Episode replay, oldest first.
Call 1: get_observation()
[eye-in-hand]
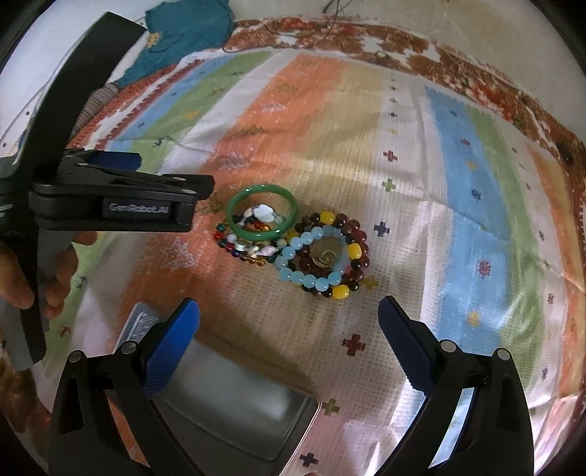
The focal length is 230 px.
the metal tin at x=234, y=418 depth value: 14.3 cm.
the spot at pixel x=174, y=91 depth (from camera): 39.1 cm.
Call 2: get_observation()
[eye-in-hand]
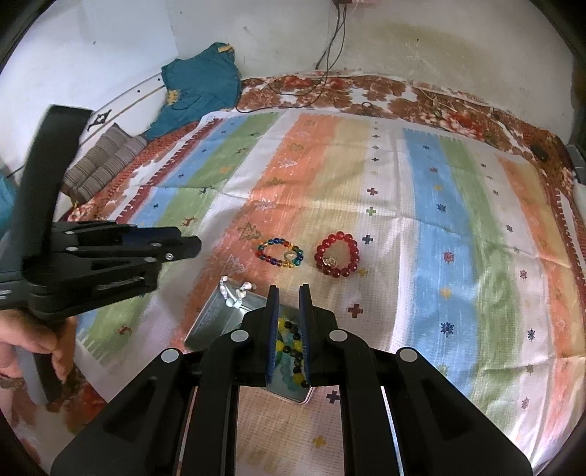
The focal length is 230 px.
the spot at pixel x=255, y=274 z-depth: 32.7 cm.
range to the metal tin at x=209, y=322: 23.7 cm.
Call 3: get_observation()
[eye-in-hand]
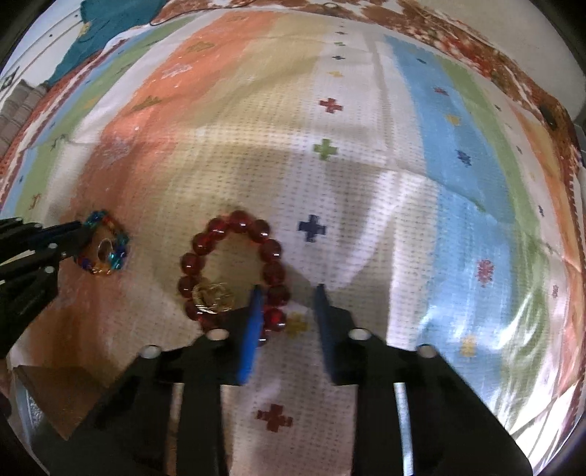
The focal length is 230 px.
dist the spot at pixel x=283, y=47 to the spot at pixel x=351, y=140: 18.5 cm.
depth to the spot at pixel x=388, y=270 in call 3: 12.2 cm.
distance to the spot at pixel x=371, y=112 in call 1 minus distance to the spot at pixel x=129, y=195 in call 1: 23.2 cm.
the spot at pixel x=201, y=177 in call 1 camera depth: 14.1 cm.
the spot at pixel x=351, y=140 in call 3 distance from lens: 15.0 cm.
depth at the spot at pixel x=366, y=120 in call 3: 16.1 cm.
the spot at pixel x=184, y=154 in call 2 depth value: 59.1 cm.
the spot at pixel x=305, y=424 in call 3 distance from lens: 9.3 cm.
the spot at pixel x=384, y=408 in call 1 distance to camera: 13.1 cm.
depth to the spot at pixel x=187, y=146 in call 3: 14.8 cm.
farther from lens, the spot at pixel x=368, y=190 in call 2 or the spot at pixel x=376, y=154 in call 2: The spot at pixel x=376, y=154 in call 2.
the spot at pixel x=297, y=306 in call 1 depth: 19.2 cm.
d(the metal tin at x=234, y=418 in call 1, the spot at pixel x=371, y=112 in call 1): 43.1 cm.
